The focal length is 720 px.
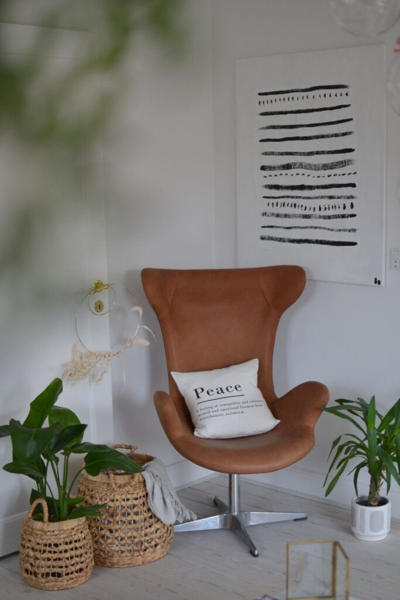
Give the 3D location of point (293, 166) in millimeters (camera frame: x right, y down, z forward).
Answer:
(420, -602, 3258)

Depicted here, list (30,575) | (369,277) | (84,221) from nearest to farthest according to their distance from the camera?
(84,221) → (30,575) → (369,277)

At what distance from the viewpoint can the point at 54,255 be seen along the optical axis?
15.5 inches

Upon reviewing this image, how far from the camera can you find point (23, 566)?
2.59 m

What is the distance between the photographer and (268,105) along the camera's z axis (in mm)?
3293

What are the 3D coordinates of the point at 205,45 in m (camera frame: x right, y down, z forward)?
(0.00, -0.12, 0.34)

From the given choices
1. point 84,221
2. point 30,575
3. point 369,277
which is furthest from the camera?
point 369,277

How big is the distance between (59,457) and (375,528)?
51.4 inches

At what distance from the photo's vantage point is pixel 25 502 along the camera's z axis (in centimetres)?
289

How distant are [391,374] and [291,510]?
76cm

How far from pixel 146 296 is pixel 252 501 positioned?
1.08m

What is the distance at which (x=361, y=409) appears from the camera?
290cm

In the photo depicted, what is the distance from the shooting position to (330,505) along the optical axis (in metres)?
3.28

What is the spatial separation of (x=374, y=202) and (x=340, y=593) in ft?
5.77

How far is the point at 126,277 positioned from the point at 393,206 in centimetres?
119

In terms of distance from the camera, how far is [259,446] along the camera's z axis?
9.17 ft

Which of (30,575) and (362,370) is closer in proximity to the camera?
(30,575)

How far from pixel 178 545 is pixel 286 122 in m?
1.88

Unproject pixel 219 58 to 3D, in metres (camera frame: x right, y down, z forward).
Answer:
(0.09, -1.14, 3.42)

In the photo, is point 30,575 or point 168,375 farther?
point 168,375

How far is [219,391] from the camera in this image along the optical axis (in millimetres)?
3039

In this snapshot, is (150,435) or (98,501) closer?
(98,501)

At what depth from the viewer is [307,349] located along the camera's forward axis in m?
3.32
